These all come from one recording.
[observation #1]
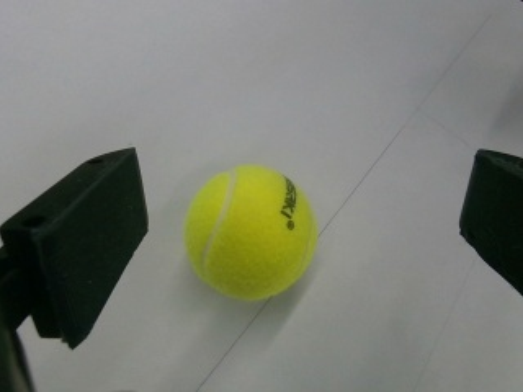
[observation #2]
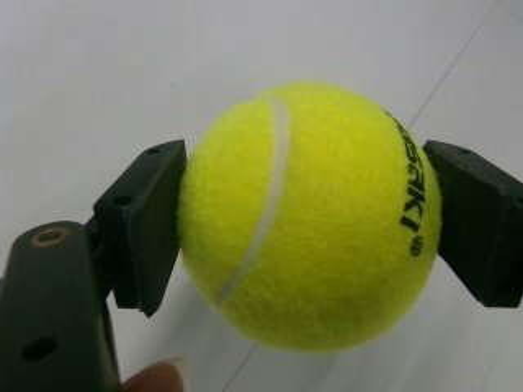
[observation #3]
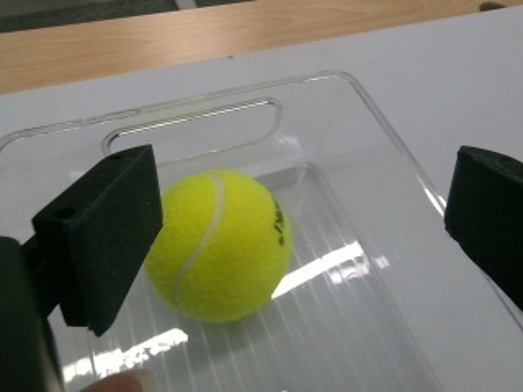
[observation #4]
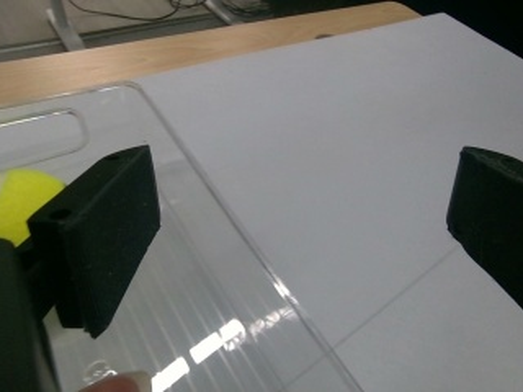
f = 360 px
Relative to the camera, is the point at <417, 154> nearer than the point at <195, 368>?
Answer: nope
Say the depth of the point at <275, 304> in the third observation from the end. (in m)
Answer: around 0.063 m
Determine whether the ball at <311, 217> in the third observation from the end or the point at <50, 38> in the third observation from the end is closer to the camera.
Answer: the ball at <311, 217> in the third observation from the end
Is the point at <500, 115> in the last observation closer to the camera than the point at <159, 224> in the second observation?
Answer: nope
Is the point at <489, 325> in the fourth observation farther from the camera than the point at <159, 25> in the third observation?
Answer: nope
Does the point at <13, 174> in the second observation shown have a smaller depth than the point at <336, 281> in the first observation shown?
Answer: yep
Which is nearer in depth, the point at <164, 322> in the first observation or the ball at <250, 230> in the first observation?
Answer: the ball at <250, 230> in the first observation
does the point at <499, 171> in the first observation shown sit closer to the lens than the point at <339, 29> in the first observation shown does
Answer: yep
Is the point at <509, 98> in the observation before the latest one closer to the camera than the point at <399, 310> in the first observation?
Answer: nope
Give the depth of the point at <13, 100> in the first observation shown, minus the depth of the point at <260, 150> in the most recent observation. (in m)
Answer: -0.068 m
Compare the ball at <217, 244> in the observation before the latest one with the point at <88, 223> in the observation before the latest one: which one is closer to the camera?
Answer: the point at <88, 223> in the observation before the latest one
